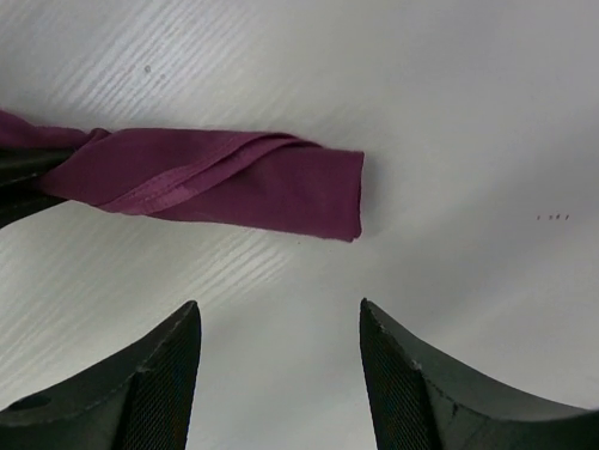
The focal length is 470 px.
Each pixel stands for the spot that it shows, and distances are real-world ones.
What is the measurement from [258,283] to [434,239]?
8.9 centimetres

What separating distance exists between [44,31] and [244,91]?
0.100m

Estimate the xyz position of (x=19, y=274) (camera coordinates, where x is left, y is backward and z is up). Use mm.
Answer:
(156, -253, -28)

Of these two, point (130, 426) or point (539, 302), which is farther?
point (539, 302)

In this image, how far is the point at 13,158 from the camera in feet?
0.621

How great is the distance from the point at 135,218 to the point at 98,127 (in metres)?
0.048

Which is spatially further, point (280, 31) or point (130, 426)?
point (280, 31)

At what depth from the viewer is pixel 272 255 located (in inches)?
9.19

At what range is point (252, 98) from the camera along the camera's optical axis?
216 mm

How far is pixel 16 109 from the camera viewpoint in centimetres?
22.9

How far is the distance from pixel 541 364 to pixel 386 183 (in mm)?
120

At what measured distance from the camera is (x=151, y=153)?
204mm

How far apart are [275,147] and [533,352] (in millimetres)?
161

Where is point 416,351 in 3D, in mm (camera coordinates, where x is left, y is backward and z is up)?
(-25, -99, -27)

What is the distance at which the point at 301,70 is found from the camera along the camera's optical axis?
0.691ft

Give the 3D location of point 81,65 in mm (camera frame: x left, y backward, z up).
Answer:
(104, -220, 76)

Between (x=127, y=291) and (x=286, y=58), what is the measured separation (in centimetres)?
14.5

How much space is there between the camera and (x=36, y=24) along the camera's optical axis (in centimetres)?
21.8

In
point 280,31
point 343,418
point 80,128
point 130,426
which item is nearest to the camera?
point 130,426

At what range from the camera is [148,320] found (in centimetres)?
25.1

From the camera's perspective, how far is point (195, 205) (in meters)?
0.215

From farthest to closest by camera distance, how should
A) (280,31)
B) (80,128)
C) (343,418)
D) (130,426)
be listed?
1. (343,418)
2. (80,128)
3. (280,31)
4. (130,426)
